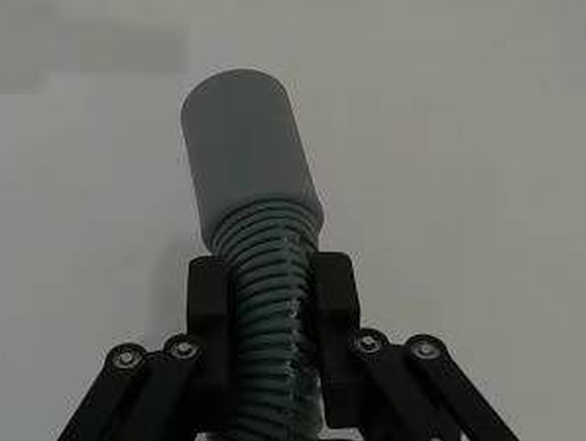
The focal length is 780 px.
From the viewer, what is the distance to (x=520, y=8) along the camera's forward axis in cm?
29.1

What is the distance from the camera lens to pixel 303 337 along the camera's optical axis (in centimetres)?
16.0

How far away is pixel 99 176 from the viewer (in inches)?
8.88

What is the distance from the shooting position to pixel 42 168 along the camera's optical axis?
22.5 cm

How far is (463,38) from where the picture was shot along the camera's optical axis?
278 millimetres

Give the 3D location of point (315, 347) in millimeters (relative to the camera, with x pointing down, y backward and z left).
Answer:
(26, -159, -4)

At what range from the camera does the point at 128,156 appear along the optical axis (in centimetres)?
23.1

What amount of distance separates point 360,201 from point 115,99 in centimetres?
8.5

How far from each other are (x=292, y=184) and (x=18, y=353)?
0.082 m

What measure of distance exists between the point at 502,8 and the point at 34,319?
202mm

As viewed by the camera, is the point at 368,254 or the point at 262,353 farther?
the point at 368,254

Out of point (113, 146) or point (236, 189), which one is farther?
point (113, 146)

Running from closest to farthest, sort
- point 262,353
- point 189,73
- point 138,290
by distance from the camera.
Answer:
1. point 262,353
2. point 138,290
3. point 189,73

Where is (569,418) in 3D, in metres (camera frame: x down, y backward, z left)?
(0.048, -0.196, -0.068)

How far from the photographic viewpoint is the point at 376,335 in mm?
153

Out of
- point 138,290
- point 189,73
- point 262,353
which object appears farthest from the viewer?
point 189,73

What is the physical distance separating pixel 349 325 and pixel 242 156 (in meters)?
0.046

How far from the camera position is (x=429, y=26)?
28.0 centimetres

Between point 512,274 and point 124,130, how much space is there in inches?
4.80

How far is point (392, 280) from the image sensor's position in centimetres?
21.4

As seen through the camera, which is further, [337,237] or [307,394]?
[337,237]

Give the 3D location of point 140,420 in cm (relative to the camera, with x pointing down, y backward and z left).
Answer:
(3.5, -13.7, 2.7)

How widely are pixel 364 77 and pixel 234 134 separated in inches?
3.70
